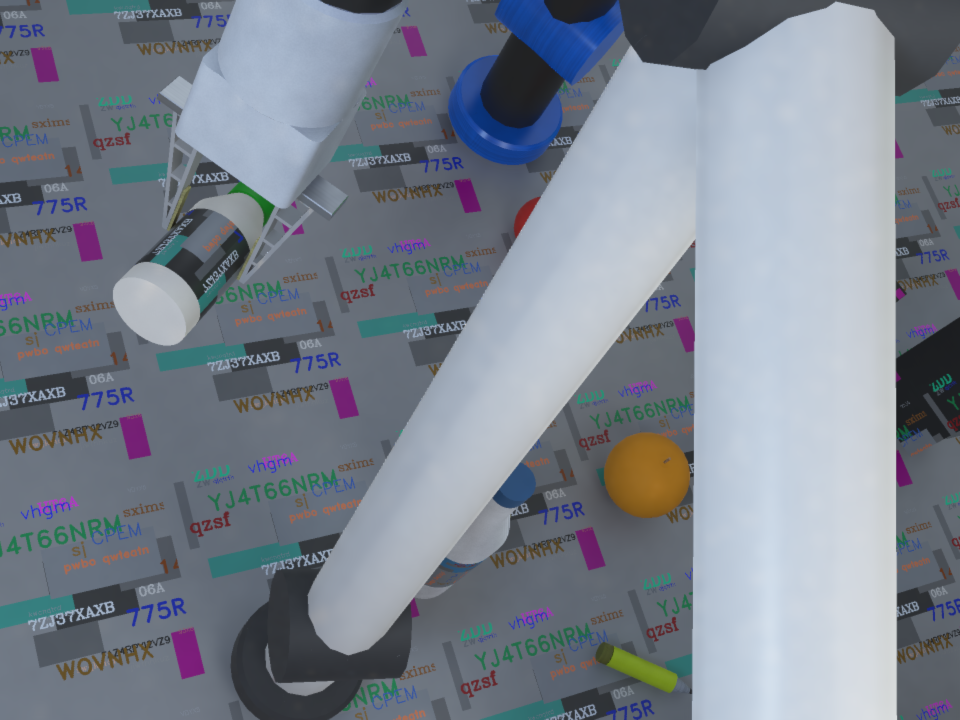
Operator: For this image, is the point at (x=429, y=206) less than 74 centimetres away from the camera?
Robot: No.
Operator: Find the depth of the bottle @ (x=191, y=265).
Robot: 73.8 centimetres.
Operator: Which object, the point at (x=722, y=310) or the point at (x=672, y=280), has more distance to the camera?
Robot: The point at (x=672, y=280).
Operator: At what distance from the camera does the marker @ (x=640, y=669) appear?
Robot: 113.3 centimetres.
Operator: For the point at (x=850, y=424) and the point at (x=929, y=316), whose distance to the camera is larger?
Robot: The point at (x=929, y=316).
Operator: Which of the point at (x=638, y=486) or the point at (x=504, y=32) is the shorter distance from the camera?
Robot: The point at (x=638, y=486).
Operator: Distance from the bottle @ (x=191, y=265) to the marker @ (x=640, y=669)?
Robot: 59.6 centimetres.
